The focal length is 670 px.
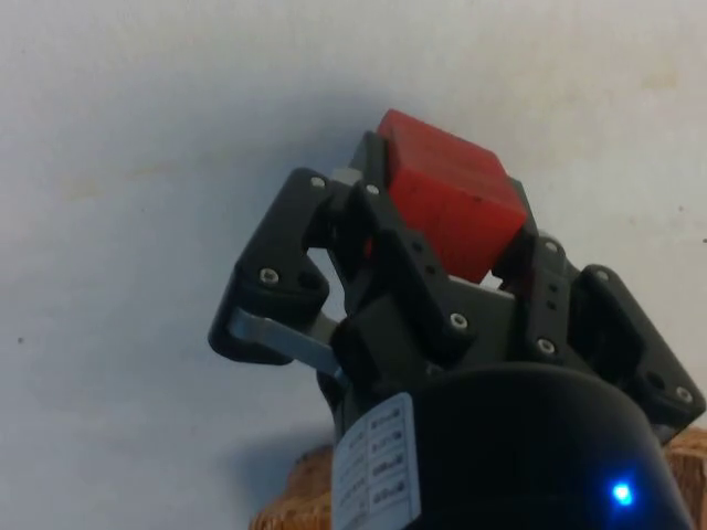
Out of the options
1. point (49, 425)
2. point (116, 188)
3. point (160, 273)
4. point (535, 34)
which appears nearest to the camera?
point (535, 34)

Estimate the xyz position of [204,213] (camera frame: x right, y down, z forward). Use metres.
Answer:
(-0.076, -0.032, 0.340)

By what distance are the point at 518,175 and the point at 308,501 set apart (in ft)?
0.73

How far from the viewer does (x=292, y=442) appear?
1.503ft

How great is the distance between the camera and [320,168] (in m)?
0.33

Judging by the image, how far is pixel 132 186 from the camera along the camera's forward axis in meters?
0.33

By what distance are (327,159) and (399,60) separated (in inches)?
2.28

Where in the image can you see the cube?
[446,211]

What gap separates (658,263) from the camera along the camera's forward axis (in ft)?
1.23

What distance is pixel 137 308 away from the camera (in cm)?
37.8

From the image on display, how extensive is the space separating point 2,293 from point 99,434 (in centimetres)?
12.4

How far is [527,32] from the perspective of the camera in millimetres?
290

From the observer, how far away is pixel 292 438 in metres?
0.46

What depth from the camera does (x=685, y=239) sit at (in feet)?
1.19

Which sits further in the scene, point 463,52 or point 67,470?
point 67,470

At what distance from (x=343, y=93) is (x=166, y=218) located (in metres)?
0.11

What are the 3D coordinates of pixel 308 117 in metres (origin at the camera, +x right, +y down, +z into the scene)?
(-0.022, -0.073, 0.310)

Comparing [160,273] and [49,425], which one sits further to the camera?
[49,425]
